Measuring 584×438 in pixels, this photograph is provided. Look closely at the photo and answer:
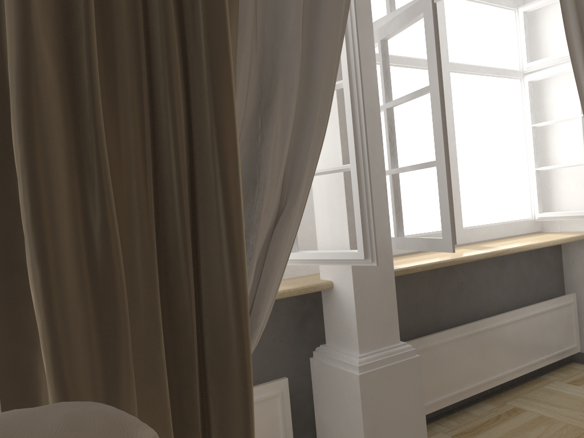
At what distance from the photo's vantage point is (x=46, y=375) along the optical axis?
809 millimetres

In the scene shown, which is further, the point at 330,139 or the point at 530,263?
the point at 530,263

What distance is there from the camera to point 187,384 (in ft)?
3.46

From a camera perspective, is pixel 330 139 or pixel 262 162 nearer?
pixel 262 162

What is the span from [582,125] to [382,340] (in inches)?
75.7

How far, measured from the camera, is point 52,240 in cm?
82

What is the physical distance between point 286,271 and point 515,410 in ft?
4.58

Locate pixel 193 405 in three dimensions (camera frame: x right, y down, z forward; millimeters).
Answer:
(-206, 388, 1054)

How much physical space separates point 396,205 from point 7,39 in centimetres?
157

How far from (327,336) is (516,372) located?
4.35 feet

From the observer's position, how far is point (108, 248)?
0.90m

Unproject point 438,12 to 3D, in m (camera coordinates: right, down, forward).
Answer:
(0.80, -1.14, 2.78)

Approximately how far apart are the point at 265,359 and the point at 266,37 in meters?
1.25

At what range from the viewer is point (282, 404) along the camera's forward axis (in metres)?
1.91

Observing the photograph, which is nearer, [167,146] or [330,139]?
[167,146]

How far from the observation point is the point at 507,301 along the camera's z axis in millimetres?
2839

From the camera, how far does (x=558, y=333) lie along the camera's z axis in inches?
114

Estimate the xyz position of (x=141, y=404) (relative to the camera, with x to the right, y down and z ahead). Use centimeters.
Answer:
(-29, 36, 98)

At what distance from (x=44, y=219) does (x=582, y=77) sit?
6.62 ft

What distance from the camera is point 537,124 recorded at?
3.09 m

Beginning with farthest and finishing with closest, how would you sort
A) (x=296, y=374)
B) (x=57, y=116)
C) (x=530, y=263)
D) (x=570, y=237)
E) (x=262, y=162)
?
(x=530, y=263), (x=570, y=237), (x=296, y=374), (x=262, y=162), (x=57, y=116)

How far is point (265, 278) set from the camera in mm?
1201

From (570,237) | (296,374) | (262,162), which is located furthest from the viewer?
(570,237)
